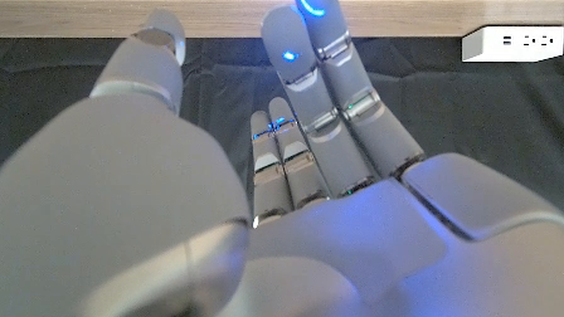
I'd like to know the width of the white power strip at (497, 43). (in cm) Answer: 5.8 centimetres
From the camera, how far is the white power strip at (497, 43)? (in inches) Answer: 18.8 inches
